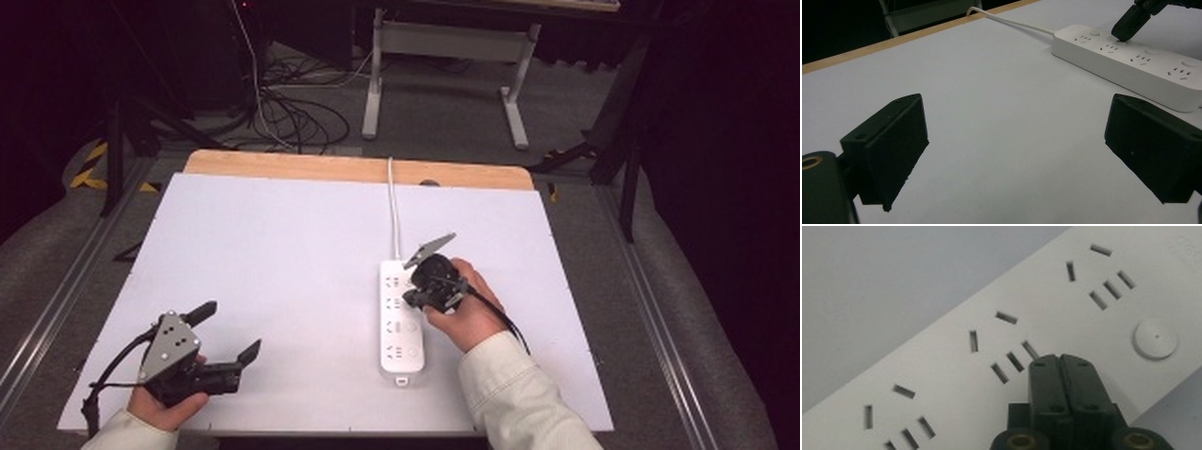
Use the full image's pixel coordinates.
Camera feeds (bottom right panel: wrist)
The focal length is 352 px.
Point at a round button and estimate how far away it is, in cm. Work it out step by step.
Location: (1156, 339)
Edge pixels: (1138, 325), (1169, 355)
Size in pixels = sqrt((1169 - 1138)^2 + (355 - 325)^2) = 43 px
Physical size: about 1.4 cm
Distance from the camera = focal length * physical size / size in pixels = 352 * 1.4 / 43 = 11.5 cm
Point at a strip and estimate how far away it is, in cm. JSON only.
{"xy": [920, 379], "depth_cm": 11.7}
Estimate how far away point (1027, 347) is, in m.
0.12
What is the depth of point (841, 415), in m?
0.12
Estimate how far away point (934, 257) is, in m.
0.16
